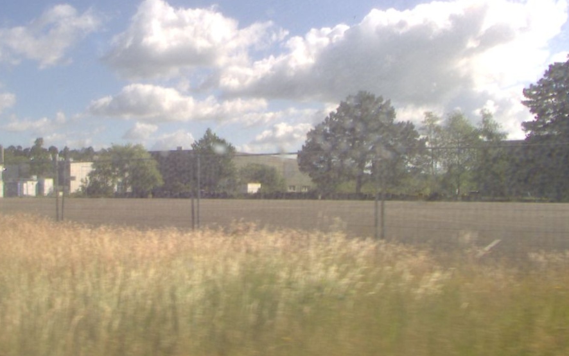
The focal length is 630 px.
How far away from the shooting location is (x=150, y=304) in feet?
17.2

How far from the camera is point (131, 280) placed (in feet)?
22.2

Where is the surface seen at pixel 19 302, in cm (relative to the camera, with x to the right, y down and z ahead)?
(-224, 102, 501)

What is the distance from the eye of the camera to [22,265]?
6.97 metres

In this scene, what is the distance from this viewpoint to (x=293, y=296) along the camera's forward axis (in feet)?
18.9

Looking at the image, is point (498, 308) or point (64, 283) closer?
point (498, 308)

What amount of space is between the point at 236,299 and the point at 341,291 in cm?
90

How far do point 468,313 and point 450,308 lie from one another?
0.84ft

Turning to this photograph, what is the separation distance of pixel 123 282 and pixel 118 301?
5.54 ft

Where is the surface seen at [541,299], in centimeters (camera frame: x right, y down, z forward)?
(221, 104, 604)

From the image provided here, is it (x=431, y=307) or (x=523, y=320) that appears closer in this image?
(x=523, y=320)

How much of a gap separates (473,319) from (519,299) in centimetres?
58

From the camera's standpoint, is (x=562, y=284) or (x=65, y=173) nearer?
(x=562, y=284)

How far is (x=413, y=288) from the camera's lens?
242 inches

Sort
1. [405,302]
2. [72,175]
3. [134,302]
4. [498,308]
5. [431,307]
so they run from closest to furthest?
[134,302]
[498,308]
[431,307]
[405,302]
[72,175]

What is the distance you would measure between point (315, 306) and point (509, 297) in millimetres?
1948

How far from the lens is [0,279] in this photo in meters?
6.69

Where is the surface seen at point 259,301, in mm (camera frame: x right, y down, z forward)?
(-221, 996, 5303)

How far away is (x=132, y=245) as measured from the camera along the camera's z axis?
7307 millimetres

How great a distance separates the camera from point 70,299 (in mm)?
6036

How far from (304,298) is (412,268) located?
2203mm

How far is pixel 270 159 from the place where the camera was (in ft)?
37.4

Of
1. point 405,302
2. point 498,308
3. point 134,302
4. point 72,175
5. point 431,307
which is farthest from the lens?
point 72,175
